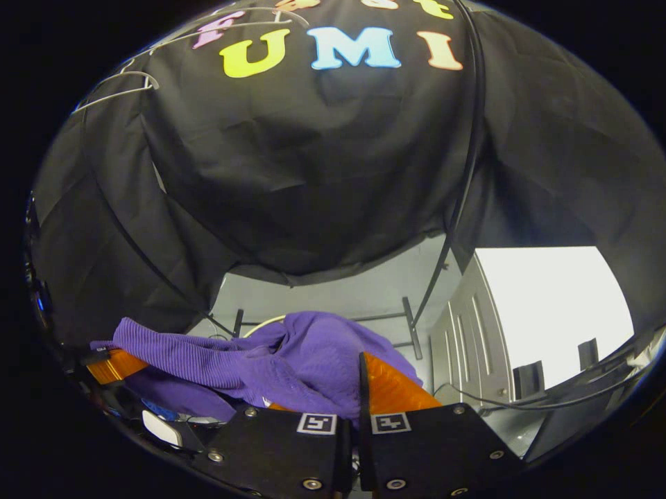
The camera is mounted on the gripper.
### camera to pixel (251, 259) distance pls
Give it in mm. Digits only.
1255

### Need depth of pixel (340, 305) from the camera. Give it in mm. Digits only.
1064

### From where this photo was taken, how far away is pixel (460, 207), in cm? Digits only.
62.4

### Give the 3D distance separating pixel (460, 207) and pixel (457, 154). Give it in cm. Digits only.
44.9

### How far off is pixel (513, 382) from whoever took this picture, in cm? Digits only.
20.4

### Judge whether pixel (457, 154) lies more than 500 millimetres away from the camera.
yes

